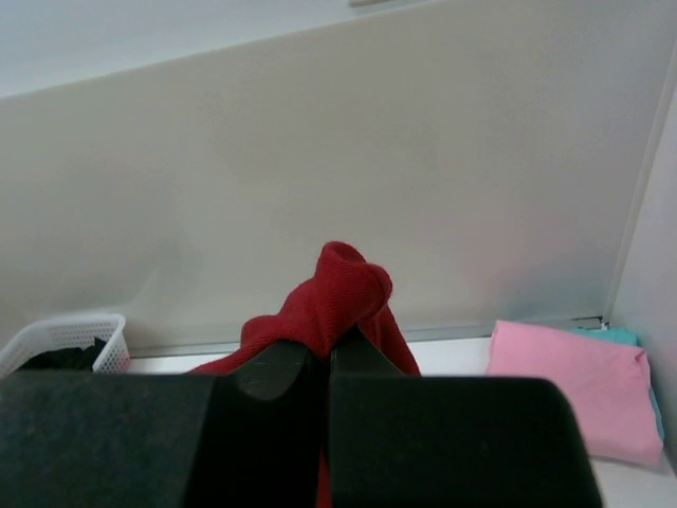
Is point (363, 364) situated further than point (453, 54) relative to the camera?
No

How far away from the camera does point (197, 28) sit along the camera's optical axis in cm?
51.9

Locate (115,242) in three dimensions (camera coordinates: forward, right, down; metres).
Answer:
(0.730, -0.411, -0.014)

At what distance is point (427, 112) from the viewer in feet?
1.76

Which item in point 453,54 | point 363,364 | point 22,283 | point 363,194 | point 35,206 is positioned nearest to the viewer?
point 363,364

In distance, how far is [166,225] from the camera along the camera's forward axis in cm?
69.3

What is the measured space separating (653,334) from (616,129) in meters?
0.30

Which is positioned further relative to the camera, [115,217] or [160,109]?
[115,217]

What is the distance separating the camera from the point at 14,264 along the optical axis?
79.0 cm

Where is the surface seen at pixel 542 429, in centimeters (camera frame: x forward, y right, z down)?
(3.1, 1.5, 1.4)

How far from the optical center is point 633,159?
0.55m

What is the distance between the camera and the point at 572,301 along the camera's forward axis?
0.73 metres

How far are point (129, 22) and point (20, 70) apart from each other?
0.19 meters

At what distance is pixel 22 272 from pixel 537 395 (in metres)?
1.01

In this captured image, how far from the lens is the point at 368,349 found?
3.74 inches

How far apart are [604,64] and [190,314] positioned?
0.80 meters

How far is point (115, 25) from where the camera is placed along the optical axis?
529 mm
